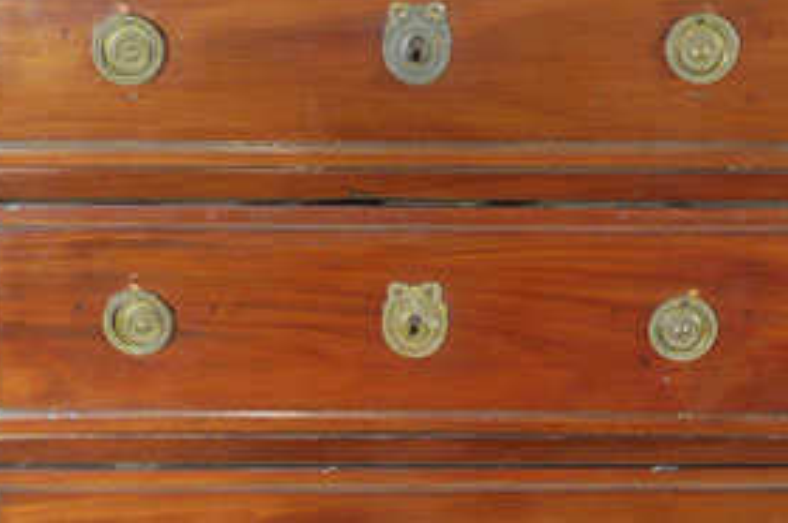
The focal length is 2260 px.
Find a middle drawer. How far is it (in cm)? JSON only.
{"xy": [412, 316], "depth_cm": 169.6}
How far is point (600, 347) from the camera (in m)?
1.716
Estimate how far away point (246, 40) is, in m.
1.641
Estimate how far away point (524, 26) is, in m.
1.642
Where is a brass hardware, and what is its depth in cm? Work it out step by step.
Location: (417, 43)
Endpoints: (415, 82), (417, 7)
Size in the image = √((417 - 415)² + (82 - 7)²) = 75 px
Actual size ≈ 5.5 cm
Distance from the camera = focal length · actual size / size in the image = 2260 · 5.5 / 75 = 165.7 cm
